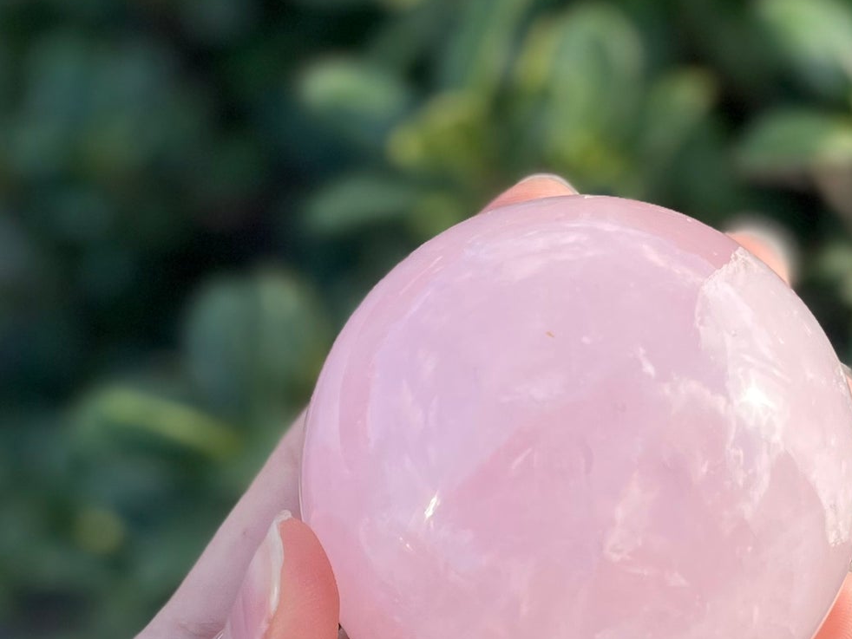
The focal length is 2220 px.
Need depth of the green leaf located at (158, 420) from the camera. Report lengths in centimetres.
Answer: 59.8
